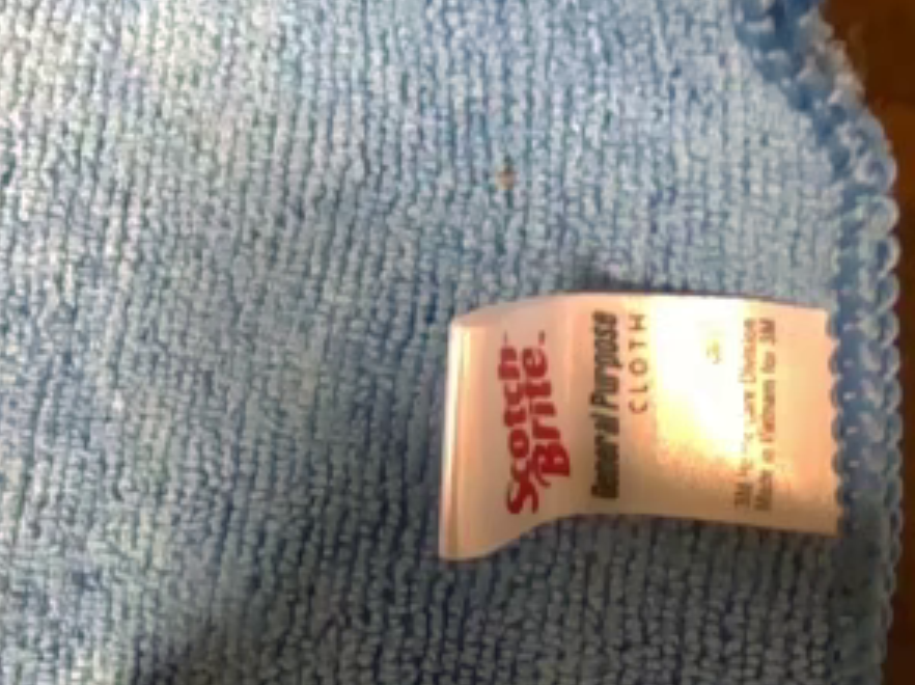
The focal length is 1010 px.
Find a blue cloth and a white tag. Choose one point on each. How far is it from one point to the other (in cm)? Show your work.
Blue cloth: pixel (91, 185), depth ≈ 10.0 cm
White tag: pixel (636, 403), depth ≈ 8.9 cm
Gap in the image plane ≈ 5.8 cm
Depth gap = 10.0 - 8.9 = 1.1 cm
Distance = √(gap in the image plane² + depth gap²) = √(5.8² + 1.1²) = 5.9 cm
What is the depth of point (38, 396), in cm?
9.9
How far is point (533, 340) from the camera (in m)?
0.086
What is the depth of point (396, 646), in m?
0.094
